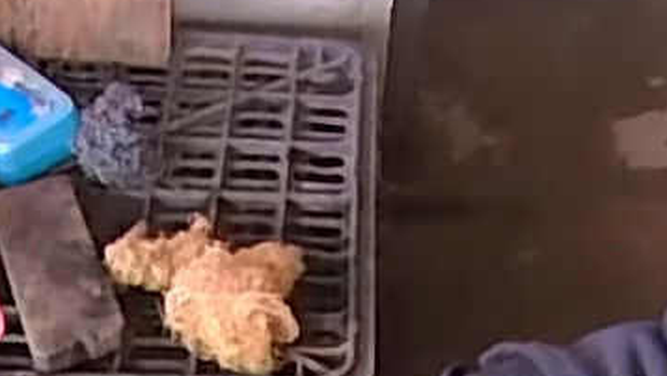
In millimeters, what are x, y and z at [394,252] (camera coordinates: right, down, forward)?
(63, 66, 1217)

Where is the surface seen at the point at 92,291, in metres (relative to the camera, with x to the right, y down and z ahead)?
(-0.147, 0.063, 0.718)

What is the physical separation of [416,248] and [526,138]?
18.8 centimetres

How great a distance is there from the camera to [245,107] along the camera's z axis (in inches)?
35.74

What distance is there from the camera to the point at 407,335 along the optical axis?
1180 millimetres

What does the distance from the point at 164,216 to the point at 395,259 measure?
431mm

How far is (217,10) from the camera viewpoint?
3.550 ft

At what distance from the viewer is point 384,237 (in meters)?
1.218

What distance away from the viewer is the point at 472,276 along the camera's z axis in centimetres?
121.6

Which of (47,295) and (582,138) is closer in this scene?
(47,295)

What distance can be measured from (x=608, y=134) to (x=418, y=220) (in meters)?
0.247

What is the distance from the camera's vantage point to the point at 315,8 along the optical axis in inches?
42.73

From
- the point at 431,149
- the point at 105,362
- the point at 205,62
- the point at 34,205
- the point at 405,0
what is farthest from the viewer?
the point at 431,149

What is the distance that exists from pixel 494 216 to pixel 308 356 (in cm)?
56.2

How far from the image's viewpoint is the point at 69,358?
69.6 cm

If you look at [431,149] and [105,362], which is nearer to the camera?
[105,362]

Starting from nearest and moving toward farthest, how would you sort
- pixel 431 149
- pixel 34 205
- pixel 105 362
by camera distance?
pixel 105 362, pixel 34 205, pixel 431 149

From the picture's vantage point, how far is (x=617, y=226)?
1.236m

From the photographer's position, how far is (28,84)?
2.723 feet

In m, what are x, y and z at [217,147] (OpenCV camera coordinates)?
(-0.085, -0.029, 0.864)

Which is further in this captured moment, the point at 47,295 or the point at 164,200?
the point at 164,200

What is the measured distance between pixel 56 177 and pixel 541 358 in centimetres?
52.5

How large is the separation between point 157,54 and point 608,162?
565 mm
